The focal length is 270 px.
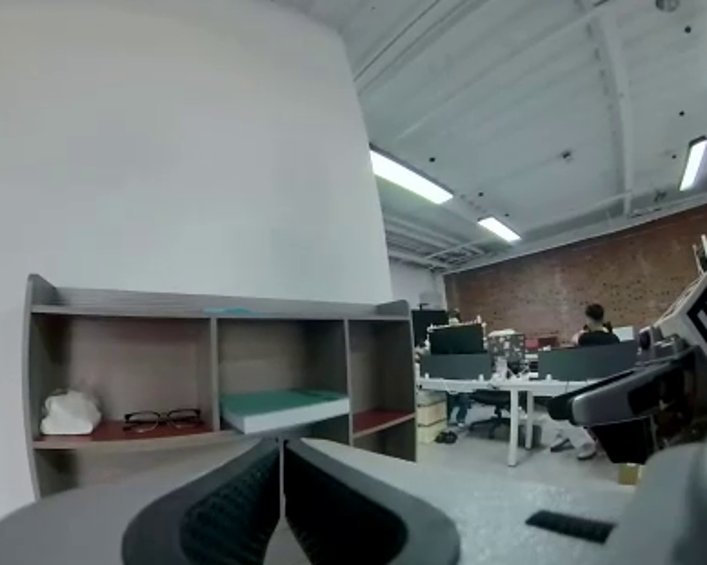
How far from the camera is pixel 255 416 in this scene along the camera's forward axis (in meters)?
0.400

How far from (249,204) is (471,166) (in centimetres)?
292.1

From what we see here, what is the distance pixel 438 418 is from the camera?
122.21 inches

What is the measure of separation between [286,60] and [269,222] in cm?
76.3

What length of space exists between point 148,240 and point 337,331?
0.477 m

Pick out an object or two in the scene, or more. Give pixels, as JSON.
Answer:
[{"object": "glasses", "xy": [164, 418]}]

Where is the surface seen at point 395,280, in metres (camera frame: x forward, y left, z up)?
(4.978, -0.737, 0.035)

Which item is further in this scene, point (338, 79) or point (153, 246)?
point (338, 79)

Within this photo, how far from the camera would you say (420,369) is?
3001 mm

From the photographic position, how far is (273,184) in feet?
2.424

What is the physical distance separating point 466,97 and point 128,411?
264.9 centimetres

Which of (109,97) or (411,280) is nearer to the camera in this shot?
(109,97)

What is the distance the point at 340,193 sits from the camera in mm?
921

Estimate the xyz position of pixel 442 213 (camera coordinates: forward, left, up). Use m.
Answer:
(3.913, -1.254, 0.958)

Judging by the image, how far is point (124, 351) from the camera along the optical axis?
395 millimetres

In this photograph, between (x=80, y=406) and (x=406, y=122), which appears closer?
(x=80, y=406)

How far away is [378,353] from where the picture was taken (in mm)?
864

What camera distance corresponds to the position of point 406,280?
5.205 m
